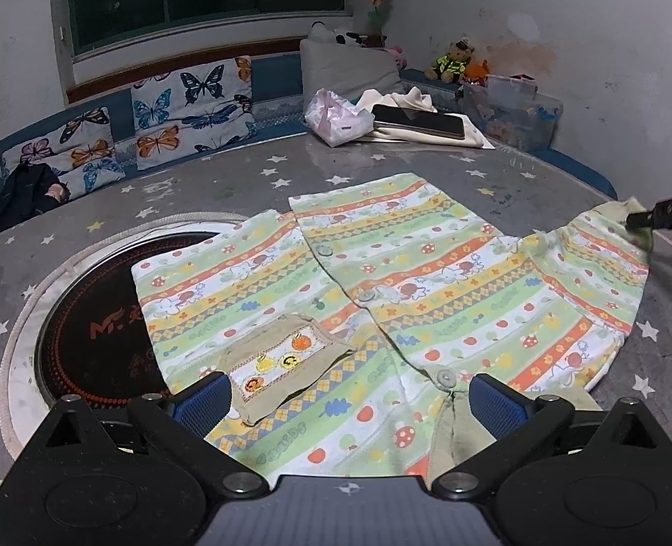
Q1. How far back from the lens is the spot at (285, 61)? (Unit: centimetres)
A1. around 174.5 cm

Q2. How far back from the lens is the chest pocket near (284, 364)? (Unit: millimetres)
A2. around 230 mm

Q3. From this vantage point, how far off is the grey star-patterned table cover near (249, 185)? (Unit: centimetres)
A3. around 45.8 cm

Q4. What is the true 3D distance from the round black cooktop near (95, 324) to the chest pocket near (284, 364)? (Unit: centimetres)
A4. around 18.4 cm

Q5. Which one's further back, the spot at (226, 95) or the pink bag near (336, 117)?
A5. the spot at (226, 95)

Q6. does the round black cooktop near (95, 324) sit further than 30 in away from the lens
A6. no

